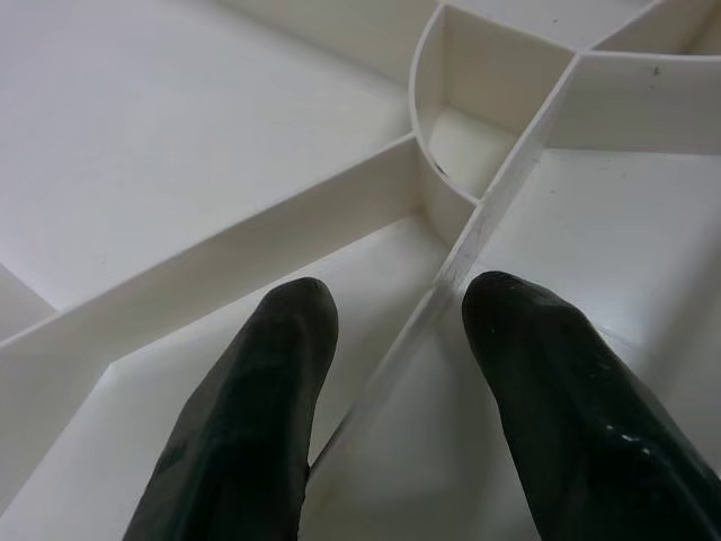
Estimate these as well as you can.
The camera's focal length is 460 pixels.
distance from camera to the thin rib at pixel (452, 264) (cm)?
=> Approximately 10.5 cm.
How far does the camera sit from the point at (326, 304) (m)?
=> I'd estimate 0.090 m.
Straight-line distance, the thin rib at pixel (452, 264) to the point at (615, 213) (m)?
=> approx 0.052 m
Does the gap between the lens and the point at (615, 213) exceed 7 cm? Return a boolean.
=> true
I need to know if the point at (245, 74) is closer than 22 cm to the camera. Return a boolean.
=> true
